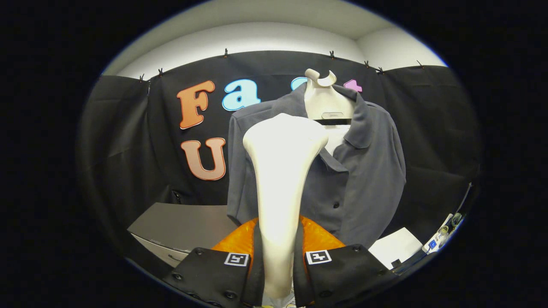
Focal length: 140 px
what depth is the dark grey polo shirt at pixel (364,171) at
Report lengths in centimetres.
about 25cm

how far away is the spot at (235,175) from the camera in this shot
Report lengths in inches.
about 9in

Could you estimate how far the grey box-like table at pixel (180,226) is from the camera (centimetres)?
about 34cm

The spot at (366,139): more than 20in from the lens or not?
no

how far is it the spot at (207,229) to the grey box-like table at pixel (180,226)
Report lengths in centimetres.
about 12cm

